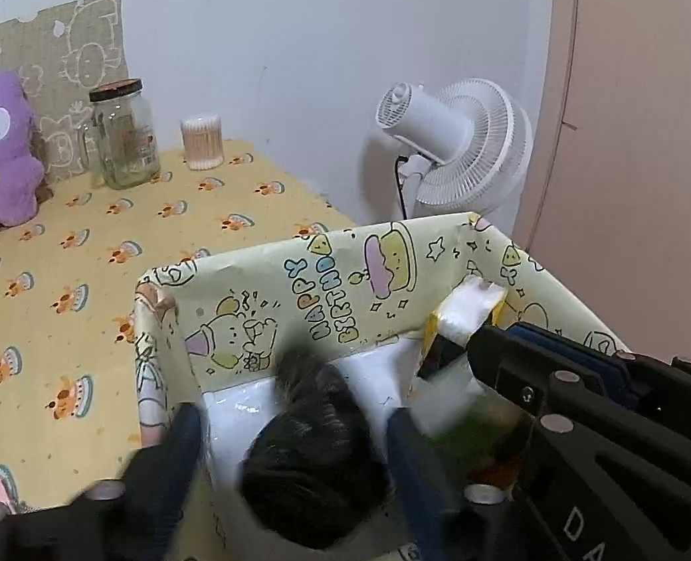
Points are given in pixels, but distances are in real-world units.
The segment joining pixel <345, 463> and pixel <385, 262> has a length of 4.8 inches.
Taking depth into account, pixel <66, 352> and pixel <9, 257> are 8.2 inches apart.
Ranking pixel <9, 257> and pixel <385, 262> by depth, the farther comes out as pixel <9, 257>.
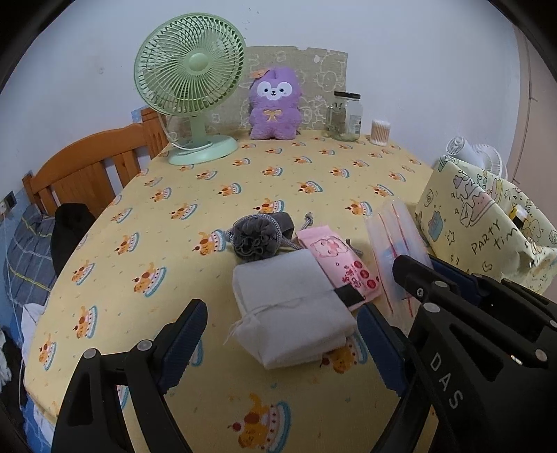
The segment joining pixel <213, 230> and pixel <311, 136> has a length of 17.6 inches.
Taking depth into account, pixel <147, 237> and pixel <331, 411> are 10.2 inches apart.
Ranking pixel <242, 412> and pixel <280, 232> by depth, the farther comes out as pixel <280, 232>.
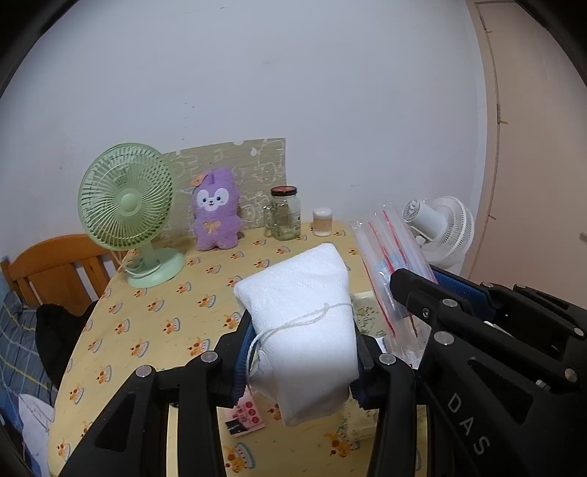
The segment joining pixel <159, 250> and pixel <396, 331> has a length of 25.1 inches.
Taking depth into account, pixel <481, 240> and pixel <173, 215> are 56.4 inches apart.
Ranking pixel <396, 331> and pixel <254, 237> by depth, the farther comes out as pixel <254, 237>.
